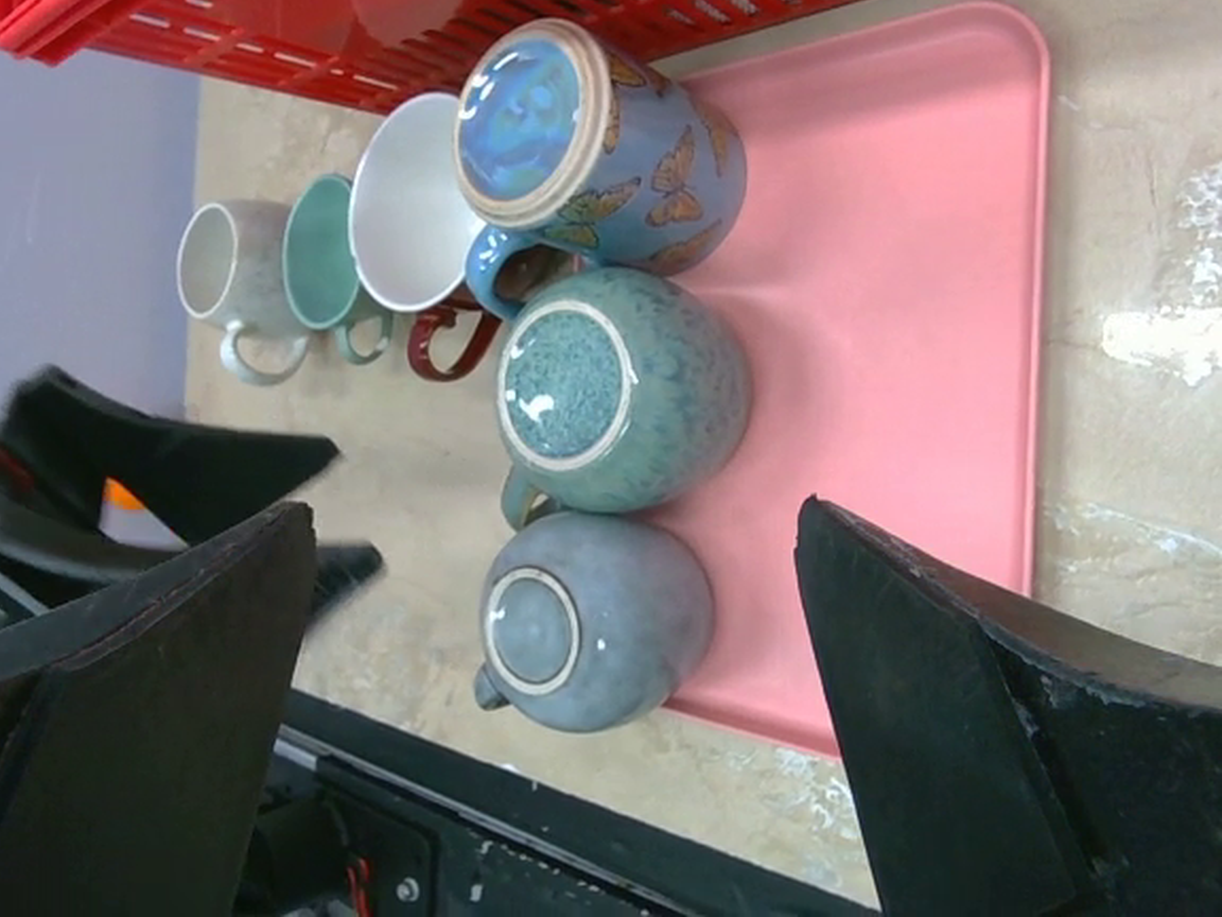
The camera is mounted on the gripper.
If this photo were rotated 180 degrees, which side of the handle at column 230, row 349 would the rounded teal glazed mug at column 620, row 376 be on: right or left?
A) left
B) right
A) left
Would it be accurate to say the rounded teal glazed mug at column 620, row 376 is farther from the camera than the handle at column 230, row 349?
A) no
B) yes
A) no
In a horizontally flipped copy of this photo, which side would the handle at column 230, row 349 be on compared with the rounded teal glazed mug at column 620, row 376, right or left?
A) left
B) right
B) right
